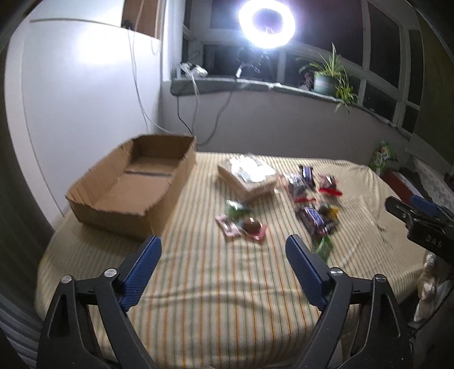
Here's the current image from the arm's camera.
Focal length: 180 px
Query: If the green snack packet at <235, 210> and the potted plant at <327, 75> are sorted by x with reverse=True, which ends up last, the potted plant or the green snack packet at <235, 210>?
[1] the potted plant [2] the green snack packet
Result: 2
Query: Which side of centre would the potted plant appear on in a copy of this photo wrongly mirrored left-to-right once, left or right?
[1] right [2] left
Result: 2
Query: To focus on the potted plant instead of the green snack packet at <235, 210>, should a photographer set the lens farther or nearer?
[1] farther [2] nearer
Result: 1
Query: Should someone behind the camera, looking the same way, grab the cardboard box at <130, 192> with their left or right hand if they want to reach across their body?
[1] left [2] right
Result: 2
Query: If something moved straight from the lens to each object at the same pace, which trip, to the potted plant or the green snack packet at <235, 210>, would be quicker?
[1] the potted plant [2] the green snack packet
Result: 2
